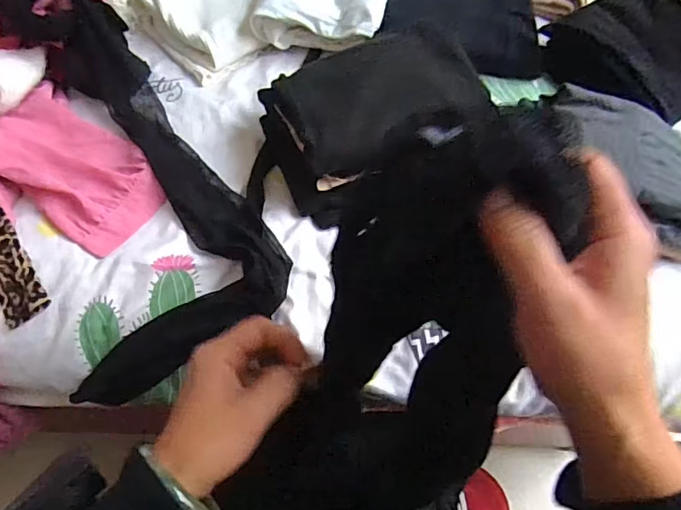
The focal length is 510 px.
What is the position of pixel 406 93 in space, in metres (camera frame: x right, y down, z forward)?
(0.059, -0.151, 0.495)

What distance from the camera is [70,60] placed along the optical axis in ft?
1.892

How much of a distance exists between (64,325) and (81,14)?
0.369m

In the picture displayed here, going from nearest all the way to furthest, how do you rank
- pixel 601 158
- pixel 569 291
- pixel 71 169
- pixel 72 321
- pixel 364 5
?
pixel 569 291 → pixel 601 158 → pixel 72 321 → pixel 71 169 → pixel 364 5

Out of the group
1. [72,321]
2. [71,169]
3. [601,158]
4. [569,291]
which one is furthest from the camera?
[71,169]

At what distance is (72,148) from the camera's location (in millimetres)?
537

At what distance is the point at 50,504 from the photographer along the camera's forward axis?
0.295 m

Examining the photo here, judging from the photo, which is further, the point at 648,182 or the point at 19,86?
the point at 19,86

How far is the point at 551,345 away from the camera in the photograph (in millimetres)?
235

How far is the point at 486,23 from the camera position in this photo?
62.6cm

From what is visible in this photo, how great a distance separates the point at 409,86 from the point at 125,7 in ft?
1.350

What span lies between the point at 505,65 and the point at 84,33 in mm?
485

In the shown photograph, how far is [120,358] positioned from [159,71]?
380 mm

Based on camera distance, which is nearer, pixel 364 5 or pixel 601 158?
pixel 601 158

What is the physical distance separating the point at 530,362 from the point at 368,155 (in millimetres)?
262

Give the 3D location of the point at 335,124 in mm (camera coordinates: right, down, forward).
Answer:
(-7, -116, 461)

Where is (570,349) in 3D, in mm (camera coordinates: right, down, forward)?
(95, 40, 230)

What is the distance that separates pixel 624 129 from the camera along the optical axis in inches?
19.97

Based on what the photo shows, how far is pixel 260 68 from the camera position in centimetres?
63.8

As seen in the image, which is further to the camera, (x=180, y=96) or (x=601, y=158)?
(x=180, y=96)

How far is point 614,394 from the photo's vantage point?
0.233 m

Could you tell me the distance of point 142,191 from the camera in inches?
20.14

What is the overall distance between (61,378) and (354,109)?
1.206ft
